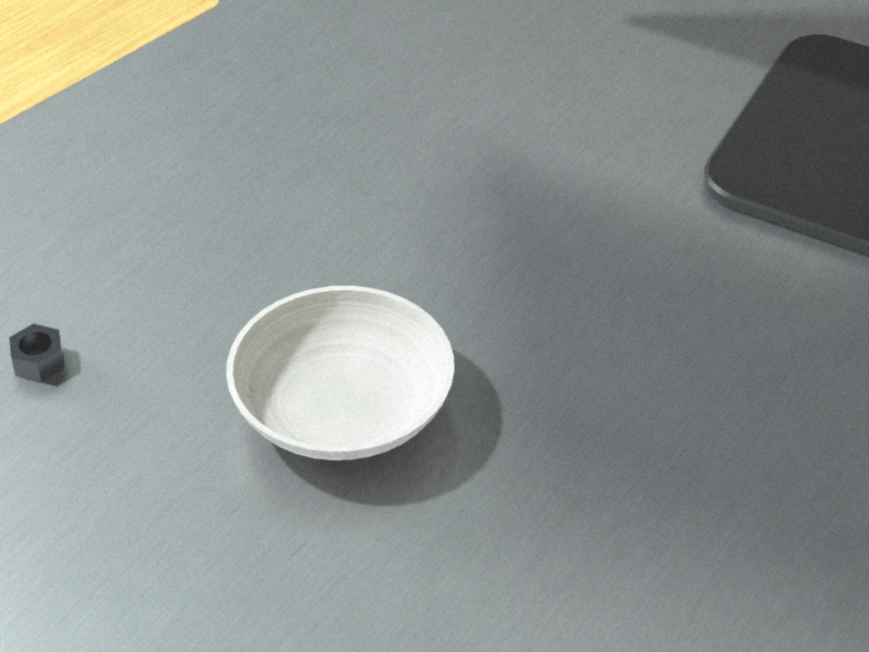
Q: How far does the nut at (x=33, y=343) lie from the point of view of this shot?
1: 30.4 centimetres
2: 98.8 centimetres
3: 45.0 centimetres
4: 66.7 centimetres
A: 2
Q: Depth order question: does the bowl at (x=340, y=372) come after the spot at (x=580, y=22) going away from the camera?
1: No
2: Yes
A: 1
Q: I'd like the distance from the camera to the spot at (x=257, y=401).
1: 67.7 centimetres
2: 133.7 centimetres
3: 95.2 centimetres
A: 3
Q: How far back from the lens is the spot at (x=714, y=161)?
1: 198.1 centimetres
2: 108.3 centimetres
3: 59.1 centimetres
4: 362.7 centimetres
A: 2
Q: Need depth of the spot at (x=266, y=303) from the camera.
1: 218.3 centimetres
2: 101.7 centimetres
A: 2
